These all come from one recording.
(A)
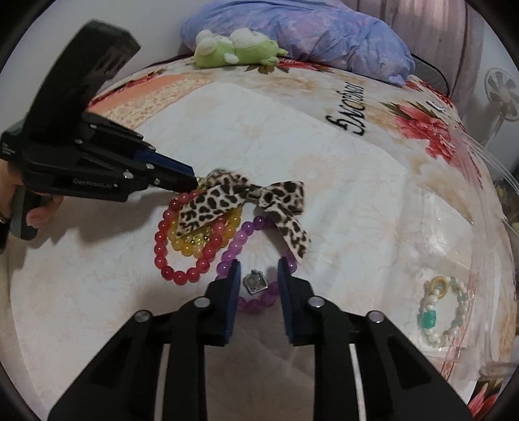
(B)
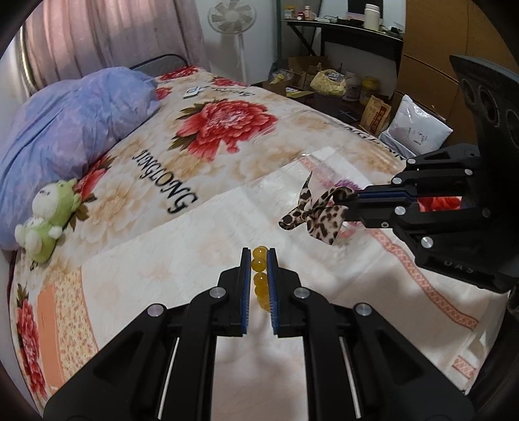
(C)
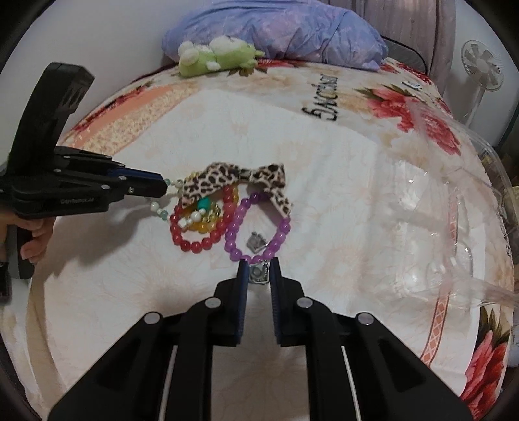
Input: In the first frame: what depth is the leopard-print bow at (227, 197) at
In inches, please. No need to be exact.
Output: 6 in
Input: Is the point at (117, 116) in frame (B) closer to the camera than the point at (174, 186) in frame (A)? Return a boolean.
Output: false
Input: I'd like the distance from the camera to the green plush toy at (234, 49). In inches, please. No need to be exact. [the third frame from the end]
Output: 14 in
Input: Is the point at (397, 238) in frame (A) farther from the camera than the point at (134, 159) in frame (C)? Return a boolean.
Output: false
